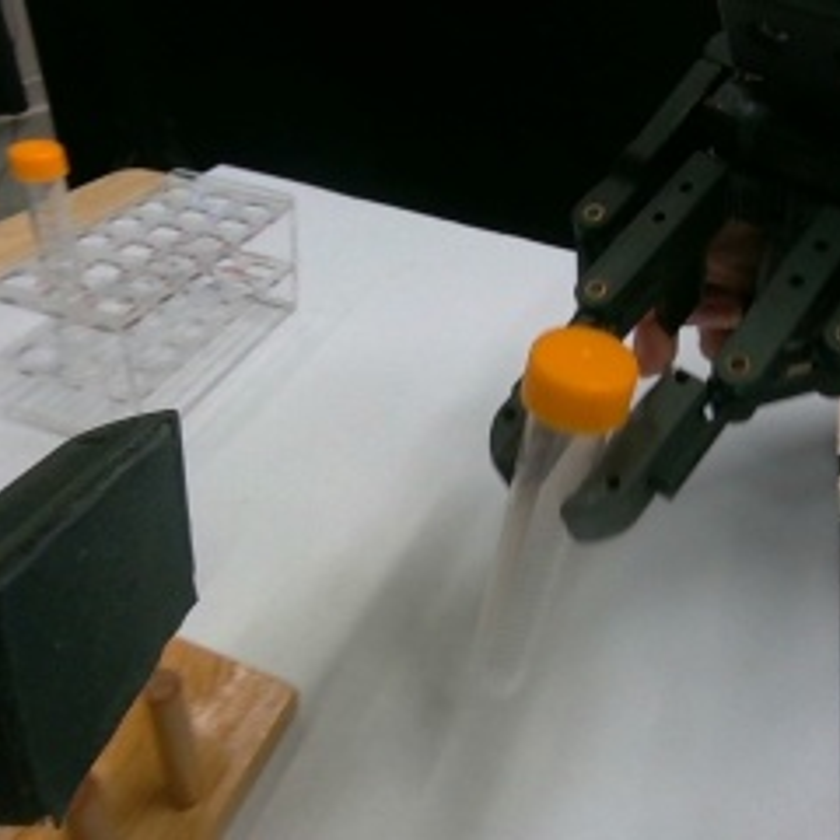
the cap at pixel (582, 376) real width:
1.9 cm
